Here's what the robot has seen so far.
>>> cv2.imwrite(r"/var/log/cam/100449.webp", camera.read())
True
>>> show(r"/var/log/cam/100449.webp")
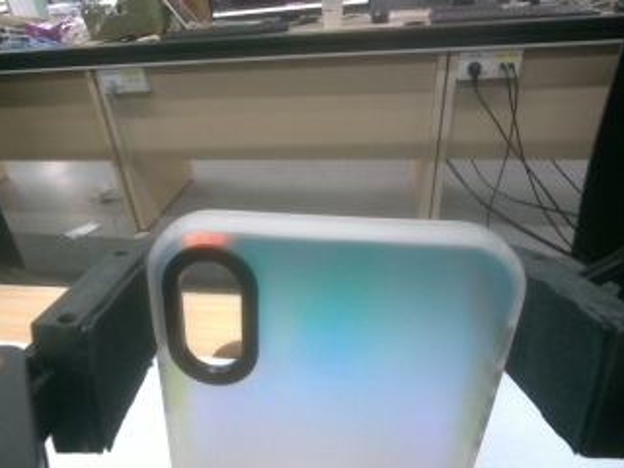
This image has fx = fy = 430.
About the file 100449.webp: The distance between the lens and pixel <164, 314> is 0.080 metres.
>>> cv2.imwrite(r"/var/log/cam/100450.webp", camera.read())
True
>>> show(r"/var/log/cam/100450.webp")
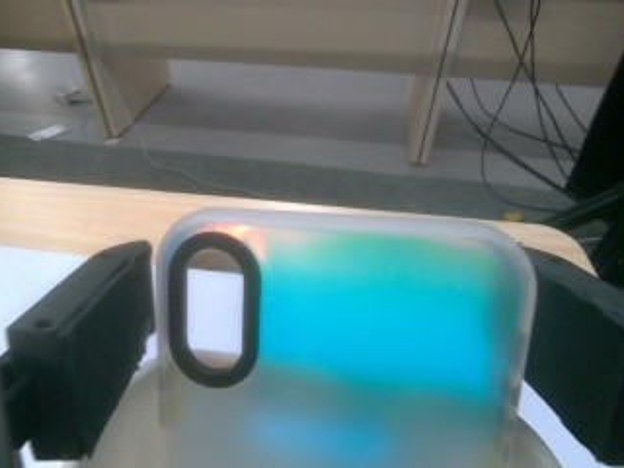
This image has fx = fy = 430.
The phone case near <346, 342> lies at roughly 0.075 metres from the camera.
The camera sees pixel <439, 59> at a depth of 1.348 metres.
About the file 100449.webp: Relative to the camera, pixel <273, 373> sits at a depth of 0.085 metres.
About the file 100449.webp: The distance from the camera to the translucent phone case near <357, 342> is 0.083 metres.
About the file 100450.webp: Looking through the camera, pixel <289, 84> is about 2.075 metres away.
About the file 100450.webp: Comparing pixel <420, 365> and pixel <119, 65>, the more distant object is pixel <119, 65>.
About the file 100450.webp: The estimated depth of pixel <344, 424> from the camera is 0.078 metres.
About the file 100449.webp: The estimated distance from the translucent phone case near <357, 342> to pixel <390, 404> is 0.017 metres.
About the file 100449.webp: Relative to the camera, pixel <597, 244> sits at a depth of 1.185 metres.
